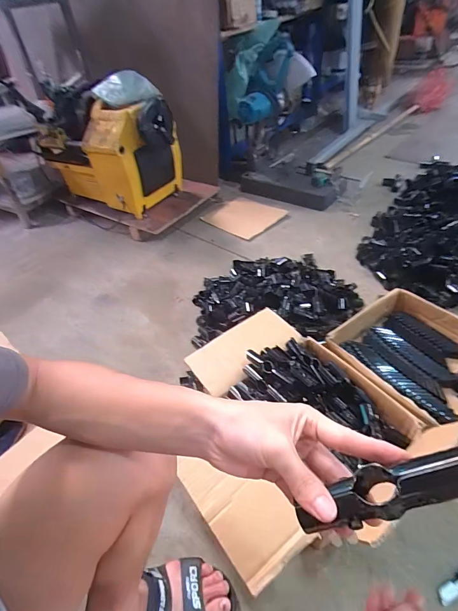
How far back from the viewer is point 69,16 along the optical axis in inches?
65.48

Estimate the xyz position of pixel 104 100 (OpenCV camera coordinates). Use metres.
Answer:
(-0.446, -0.732, 1.271)

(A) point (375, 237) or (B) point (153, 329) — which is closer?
(B) point (153, 329)

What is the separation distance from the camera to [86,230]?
1.586m

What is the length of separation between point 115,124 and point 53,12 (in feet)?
3.162

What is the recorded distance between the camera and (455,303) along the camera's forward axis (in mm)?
1063

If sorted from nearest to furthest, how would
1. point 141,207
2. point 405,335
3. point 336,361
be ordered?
point 336,361 < point 405,335 < point 141,207

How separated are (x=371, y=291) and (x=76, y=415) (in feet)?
3.372

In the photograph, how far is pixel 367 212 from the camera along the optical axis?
4.863ft

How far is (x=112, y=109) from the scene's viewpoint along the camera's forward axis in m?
1.249

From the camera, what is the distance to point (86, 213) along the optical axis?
162.5 cm

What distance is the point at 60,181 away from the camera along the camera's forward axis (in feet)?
5.456

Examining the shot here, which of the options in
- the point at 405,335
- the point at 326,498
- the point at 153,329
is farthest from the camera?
the point at 153,329

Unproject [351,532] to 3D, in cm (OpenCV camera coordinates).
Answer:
(9.5, 17.7, 27.7)

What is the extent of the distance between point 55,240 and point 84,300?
485 mm

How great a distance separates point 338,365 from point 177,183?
43.23 inches

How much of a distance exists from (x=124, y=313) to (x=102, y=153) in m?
0.615

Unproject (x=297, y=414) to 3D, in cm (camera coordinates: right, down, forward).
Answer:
(6.1, 9.7, 32.0)

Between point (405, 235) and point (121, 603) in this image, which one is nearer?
point (121, 603)

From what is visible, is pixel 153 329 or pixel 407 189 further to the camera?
pixel 407 189

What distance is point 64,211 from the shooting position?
1652 mm

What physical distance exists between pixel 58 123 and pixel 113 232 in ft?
1.469

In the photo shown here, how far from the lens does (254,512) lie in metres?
0.611
